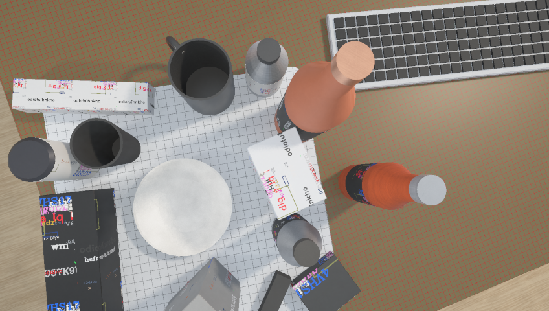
dist the bottle at (265, 67) to the box at (285, 173):
142 mm.
the cup at (103, 144) z distance from camera:
499 mm.
range to the box at (285, 173):
401 mm.
shallower of the surface at (501, 158) and the surface at (111, 238):
The surface at (111, 238).
lens-to-bottle at (265, 67) distance:
437 mm.
range offset the surface at (481, 74) behind the surface at (30, 140):
178 mm.
